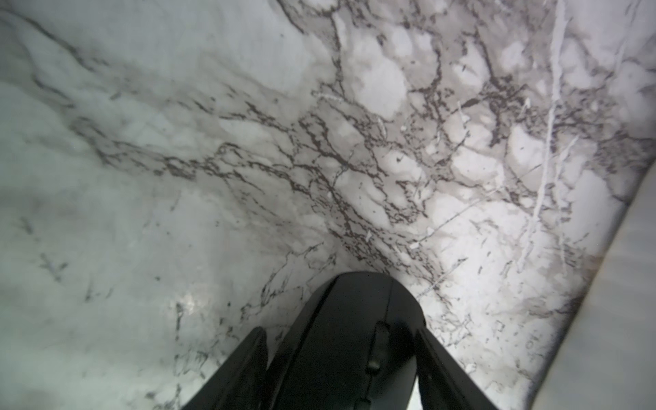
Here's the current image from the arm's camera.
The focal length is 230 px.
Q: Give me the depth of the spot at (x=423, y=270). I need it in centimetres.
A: Roughly 10.5 centimetres.
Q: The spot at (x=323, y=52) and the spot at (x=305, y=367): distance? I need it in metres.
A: They're about 0.098 metres apart.
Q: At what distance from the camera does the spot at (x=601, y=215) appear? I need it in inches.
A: Somewhere near 5.1 inches.
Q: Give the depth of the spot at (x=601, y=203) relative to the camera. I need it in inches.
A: It's roughly 5.0 inches from the lens.
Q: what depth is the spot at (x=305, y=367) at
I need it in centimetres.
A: Somewhere near 7.3 centimetres.
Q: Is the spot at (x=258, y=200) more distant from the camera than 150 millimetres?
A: no
